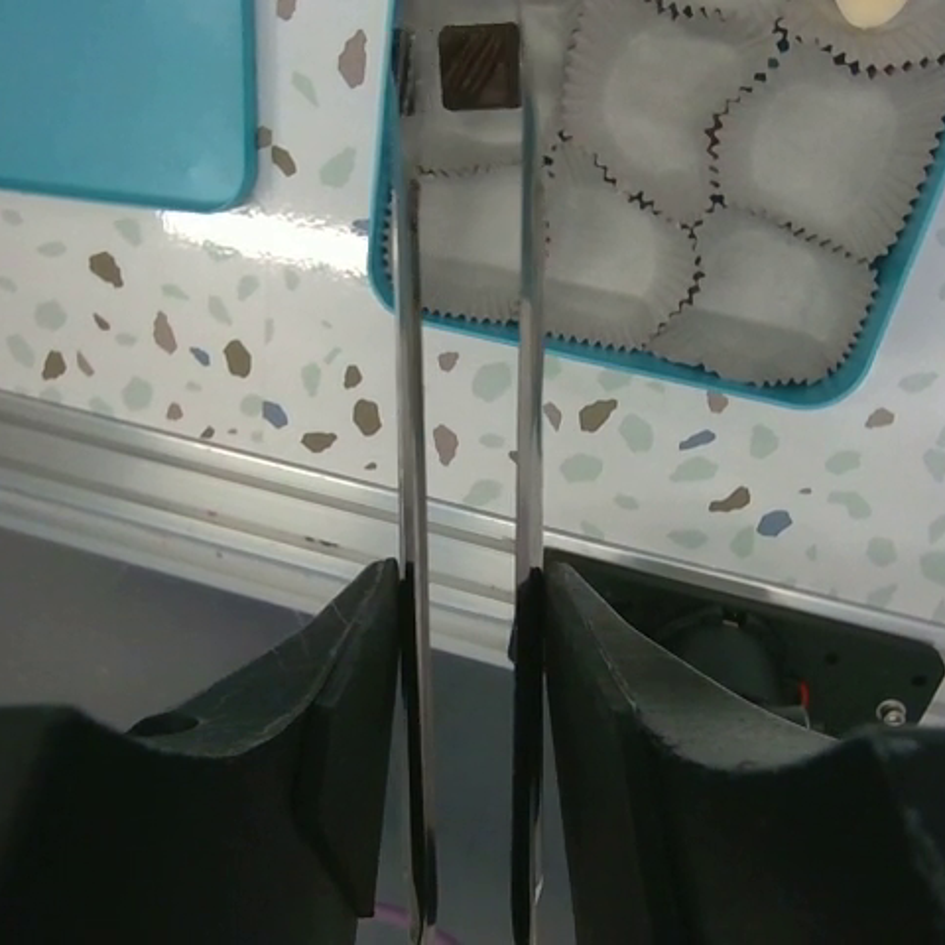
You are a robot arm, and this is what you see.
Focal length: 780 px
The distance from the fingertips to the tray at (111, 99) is 31.0 centimeters.
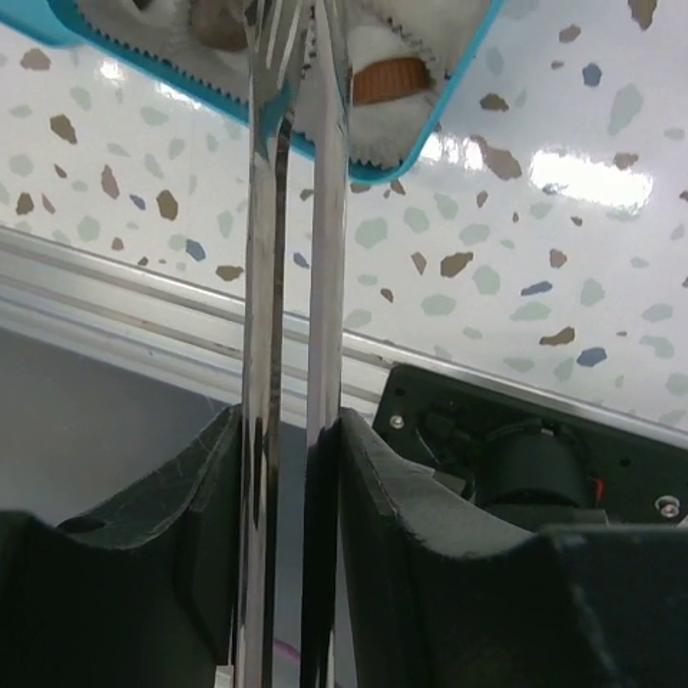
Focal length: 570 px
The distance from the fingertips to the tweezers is 9.5 centimeters.
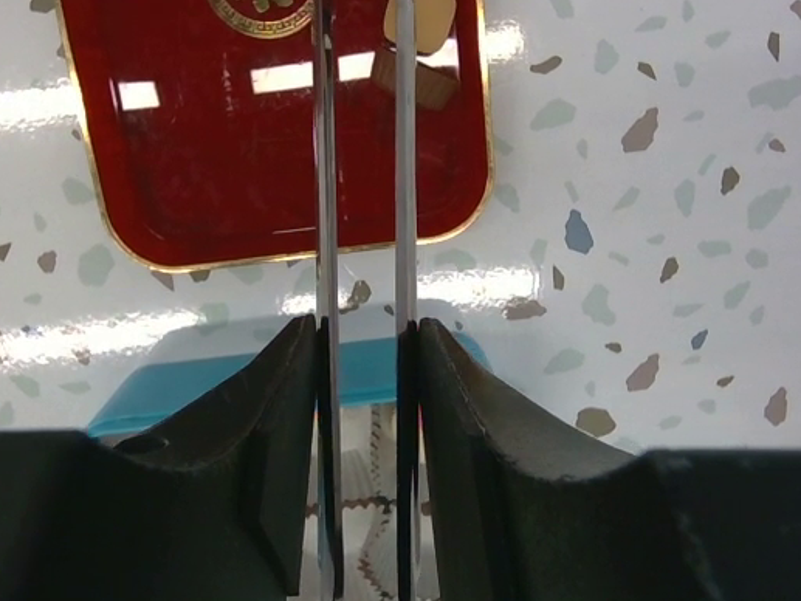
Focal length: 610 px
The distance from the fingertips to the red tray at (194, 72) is 16.8 centimeters.
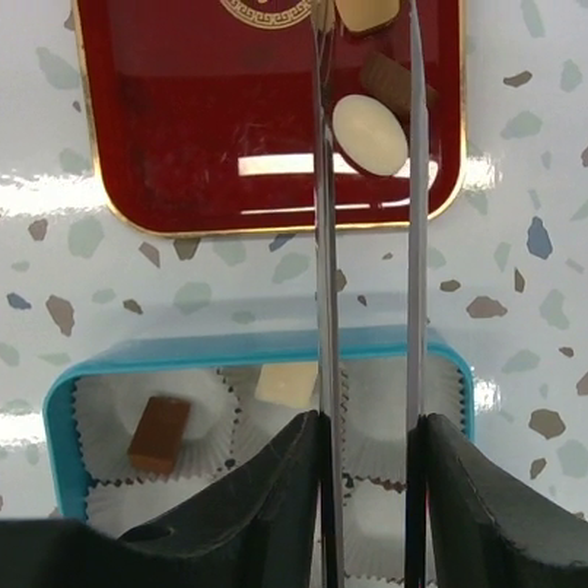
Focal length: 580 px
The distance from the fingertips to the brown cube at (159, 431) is 16.4 centimeters.
